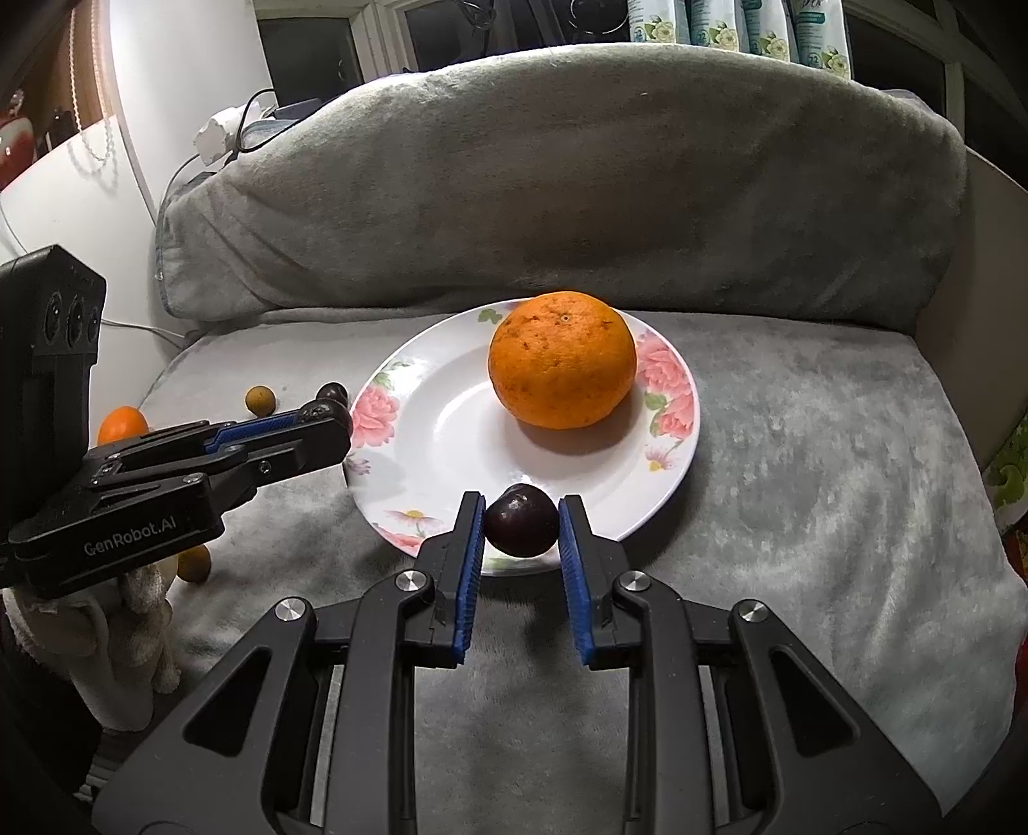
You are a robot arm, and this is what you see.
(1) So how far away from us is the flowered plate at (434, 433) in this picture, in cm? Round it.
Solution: 22 cm
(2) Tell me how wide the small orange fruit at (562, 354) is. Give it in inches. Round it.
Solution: 3 in
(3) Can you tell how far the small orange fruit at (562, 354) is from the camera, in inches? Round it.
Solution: 7 in
